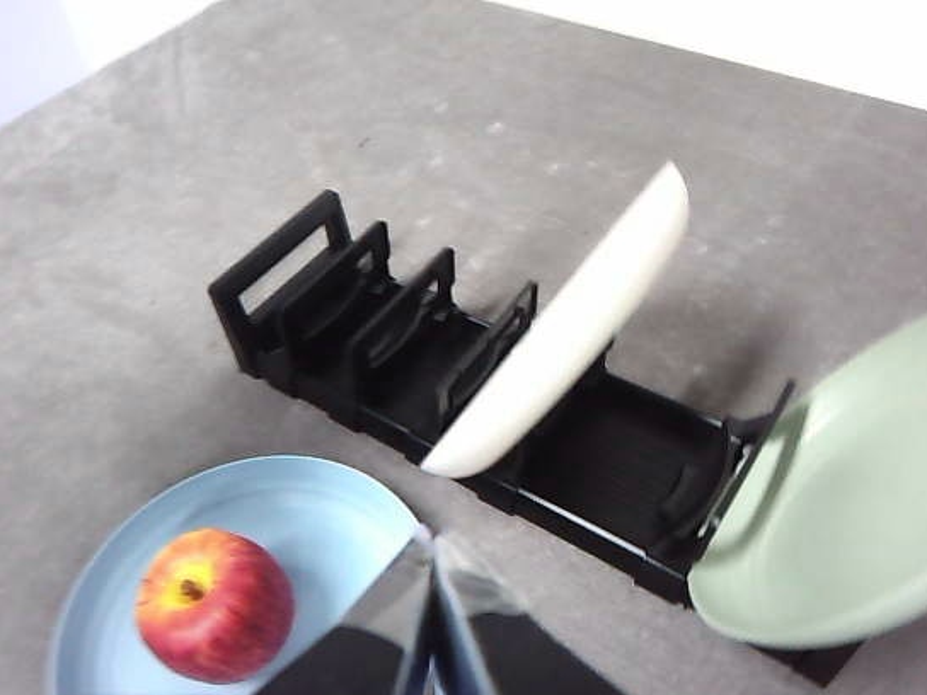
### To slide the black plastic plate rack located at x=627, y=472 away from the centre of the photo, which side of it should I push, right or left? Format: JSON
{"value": "left"}

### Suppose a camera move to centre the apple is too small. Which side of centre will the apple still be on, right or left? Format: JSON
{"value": "left"}

